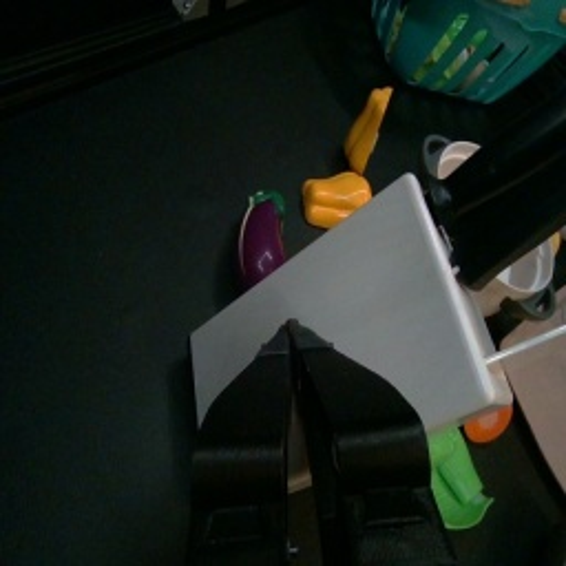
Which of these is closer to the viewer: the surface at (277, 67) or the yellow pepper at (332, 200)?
The yellow pepper at (332, 200), I think.
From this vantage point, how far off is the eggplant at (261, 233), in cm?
Estimated at 23.3 centimeters.
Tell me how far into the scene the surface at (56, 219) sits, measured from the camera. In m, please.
Somewhere near 0.226 meters.
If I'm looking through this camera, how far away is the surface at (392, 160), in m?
Somewhere near 0.356 meters.
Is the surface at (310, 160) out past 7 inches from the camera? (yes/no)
Yes.
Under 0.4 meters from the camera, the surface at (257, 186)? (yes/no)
Yes.
